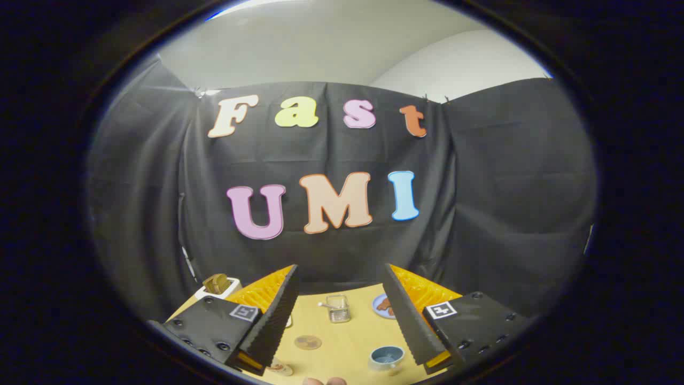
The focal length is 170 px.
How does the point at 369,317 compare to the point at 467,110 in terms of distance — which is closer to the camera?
the point at 369,317

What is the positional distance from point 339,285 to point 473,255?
31.73 inches

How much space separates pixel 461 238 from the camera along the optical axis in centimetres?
90.7

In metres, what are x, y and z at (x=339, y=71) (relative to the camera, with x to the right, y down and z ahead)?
(-0.117, -2.085, 1.852)

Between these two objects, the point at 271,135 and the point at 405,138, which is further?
the point at 405,138

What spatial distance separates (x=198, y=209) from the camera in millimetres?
663

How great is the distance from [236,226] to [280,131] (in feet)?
1.93

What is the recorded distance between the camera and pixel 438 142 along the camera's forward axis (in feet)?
3.34

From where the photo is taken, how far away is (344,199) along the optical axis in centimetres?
85.6

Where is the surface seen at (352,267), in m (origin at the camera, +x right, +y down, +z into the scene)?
(0.029, 0.402, 0.847)

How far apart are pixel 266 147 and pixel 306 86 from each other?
516 millimetres

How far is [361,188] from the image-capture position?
0.88 m

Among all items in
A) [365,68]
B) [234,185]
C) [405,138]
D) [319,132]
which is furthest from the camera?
[365,68]

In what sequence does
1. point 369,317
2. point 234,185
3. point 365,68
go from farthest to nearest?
point 365,68
point 234,185
point 369,317

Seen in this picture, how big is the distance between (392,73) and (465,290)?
3.00 meters

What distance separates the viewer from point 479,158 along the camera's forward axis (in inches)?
33.01

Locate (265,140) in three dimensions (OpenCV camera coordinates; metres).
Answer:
(-0.414, -0.339, 0.771)

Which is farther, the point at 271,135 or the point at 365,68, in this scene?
the point at 365,68

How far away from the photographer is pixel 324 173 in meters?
0.84

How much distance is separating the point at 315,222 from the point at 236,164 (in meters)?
0.52

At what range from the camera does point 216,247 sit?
2.236 feet

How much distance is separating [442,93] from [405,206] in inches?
53.29

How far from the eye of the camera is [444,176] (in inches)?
39.71
